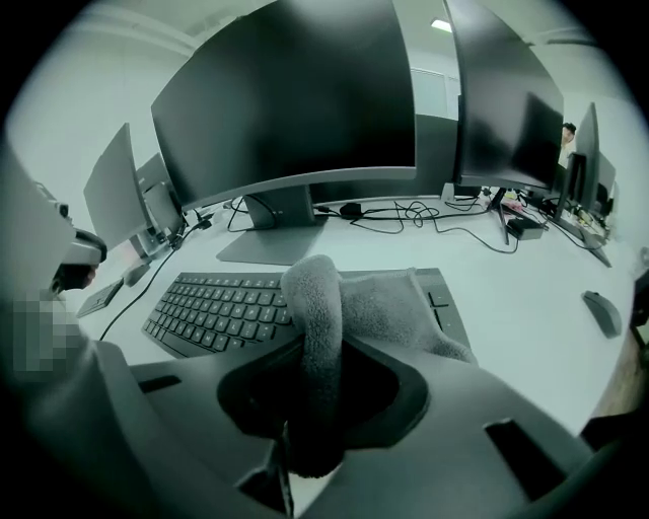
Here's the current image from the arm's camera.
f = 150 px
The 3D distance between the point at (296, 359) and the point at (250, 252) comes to 25.2 cm.
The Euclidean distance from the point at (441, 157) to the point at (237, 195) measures 54.7 cm.
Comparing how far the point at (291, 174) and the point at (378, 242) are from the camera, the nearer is the point at (291, 174).
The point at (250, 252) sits 28.6 cm from the camera.
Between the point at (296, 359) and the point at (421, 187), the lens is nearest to the point at (296, 359).
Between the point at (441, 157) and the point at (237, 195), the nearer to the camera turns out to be the point at (237, 195).
